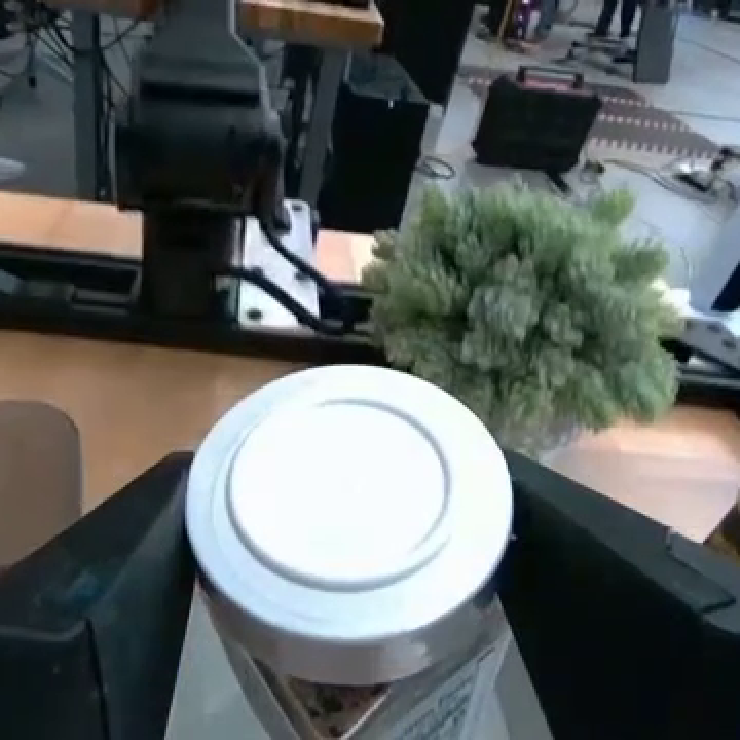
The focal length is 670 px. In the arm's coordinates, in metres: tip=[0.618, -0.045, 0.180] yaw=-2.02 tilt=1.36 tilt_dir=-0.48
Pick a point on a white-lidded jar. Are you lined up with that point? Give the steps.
White-lidded jar: pixel (350, 490)
Where the gripper would land if lowered vertically: (337, 483)
Offset right in the image ~ -0.002 m
Offset up in the image ~ -0.015 m
Image right, in the arm's axes = (cos(yaw), sin(yaw)) = (cos(-2.02), sin(-2.02)) = (-0.434, -0.901)
Image up, in the arm's axes = (-sin(yaw), cos(yaw)) = (0.901, -0.434)
Move = offset right * image right + offset up * image up = -0.002 * (-0.434, -0.901) + (-0.015) * (0.901, -0.434) = (-0.013, 0.008) m
Goal = tip + move = (0.618, -0.045) + (-0.013, 0.008) = (0.605, -0.037) m
Distance to move = sqrt((-0.013)**2 + 0.008**2) = 0.015 m
Lined up (within 0.02 m)? 0.015 < 0.02, so yes
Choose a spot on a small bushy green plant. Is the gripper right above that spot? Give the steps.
Small bushy green plant: pixel (521, 309)
Where the gripper would land if lowered vertically: (337, 483)
Offset right in the image ~ 0.114 m
Offset up in the image ~ 0.197 m
Image right, in the arm's axes = (cos(yaw), sin(yaw)) = (cos(-2.02), sin(-2.02)) = (-0.434, -0.901)
Image up, in the arm's axes = (-sin(yaw), cos(yaw)) = (0.901, -0.434)
Move = offset right * image right + offset up * image up = 0.114 * (-0.434, -0.901) + 0.197 * (0.901, -0.434) = (0.128, -0.188) m
Goal = tip + move = (0.618, -0.045) + (0.128, -0.188) = (0.746, -0.233) m
Distance to move = sqrt(0.128**2 + (-0.188)**2) = 0.227 m
Lined up (within 0.02 m)? 0.227 >= 0.02, so no
